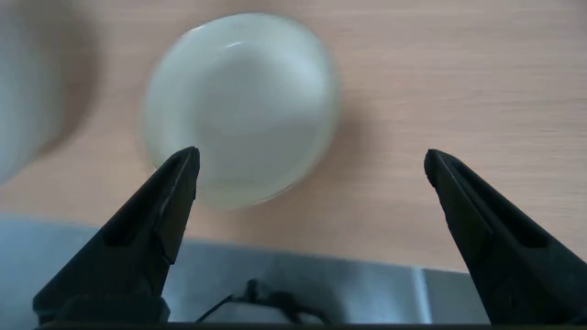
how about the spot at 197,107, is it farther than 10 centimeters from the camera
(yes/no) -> yes
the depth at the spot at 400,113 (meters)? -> 0.22
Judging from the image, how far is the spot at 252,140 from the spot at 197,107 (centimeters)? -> 5
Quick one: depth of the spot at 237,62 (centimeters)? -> 25
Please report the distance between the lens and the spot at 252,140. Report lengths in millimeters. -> 233
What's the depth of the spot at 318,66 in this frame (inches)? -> 9
